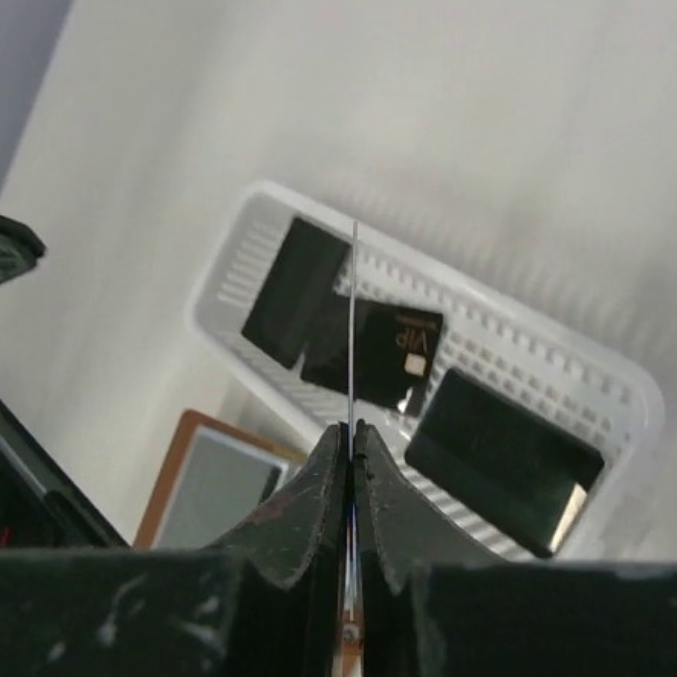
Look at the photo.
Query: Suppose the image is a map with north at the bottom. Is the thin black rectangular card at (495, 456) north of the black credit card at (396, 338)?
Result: yes
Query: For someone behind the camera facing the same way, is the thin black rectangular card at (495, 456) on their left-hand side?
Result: no
